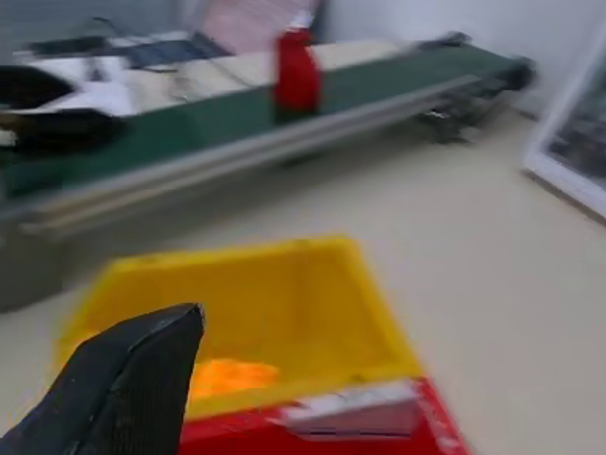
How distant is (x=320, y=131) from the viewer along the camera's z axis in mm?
552

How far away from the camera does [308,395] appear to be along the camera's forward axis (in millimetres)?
264

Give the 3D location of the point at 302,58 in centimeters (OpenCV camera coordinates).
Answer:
(0.1, -14.6, 54.0)

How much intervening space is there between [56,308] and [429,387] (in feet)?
0.889

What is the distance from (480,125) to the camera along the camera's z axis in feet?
2.326

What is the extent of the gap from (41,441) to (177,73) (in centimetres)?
80.2

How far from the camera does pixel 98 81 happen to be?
2.342ft

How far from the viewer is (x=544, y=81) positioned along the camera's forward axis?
74.8 centimetres

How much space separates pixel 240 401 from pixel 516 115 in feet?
2.069

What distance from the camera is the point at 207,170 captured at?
48.2 cm

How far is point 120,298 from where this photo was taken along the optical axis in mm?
353

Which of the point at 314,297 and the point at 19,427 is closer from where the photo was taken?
the point at 19,427

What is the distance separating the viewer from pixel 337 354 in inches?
15.17

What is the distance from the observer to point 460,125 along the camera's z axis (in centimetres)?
68.4

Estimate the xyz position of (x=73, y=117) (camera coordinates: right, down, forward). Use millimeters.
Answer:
(-137, -66, 386)

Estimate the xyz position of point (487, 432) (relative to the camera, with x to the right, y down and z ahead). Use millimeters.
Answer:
(109, 121, 349)

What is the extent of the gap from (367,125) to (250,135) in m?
0.138

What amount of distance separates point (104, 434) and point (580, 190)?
60.0cm

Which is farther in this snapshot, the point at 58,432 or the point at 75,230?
the point at 75,230

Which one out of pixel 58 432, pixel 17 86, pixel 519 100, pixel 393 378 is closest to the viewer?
pixel 58 432

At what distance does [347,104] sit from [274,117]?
0.079m

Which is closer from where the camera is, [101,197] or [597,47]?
[101,197]

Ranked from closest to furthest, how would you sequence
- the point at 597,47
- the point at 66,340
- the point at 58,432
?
the point at 58,432 < the point at 66,340 < the point at 597,47
